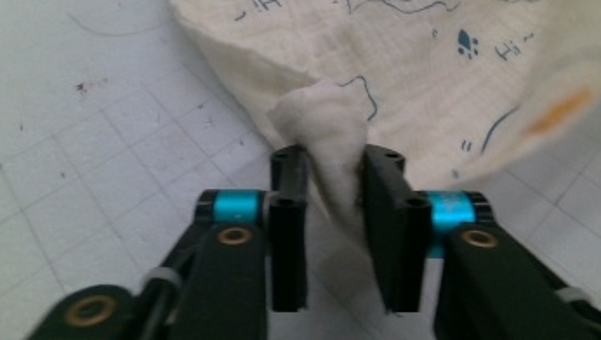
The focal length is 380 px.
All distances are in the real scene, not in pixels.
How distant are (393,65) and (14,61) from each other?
0.553ft

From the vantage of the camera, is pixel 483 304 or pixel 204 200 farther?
pixel 204 200

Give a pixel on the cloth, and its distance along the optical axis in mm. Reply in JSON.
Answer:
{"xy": [414, 56], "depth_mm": 168}

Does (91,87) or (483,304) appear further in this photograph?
(91,87)

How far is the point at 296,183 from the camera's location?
0.272 ft

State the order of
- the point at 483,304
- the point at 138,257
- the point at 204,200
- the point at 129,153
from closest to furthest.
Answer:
1. the point at 483,304
2. the point at 204,200
3. the point at 138,257
4. the point at 129,153

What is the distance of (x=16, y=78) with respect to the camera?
0.158 metres

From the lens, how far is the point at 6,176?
0.132 metres

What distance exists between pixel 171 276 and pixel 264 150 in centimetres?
8.2

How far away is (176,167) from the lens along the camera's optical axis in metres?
0.137

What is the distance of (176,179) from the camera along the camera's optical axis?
5.26 inches

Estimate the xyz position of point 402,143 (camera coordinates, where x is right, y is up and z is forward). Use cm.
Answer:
(3.7, 1.0, 13.9)

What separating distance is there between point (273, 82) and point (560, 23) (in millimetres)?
156

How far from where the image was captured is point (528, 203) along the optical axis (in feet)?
0.441

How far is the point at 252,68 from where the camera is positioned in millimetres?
150

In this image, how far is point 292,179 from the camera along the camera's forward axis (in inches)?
3.30

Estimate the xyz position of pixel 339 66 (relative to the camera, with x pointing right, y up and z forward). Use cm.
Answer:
(1.7, 4.5, 16.3)
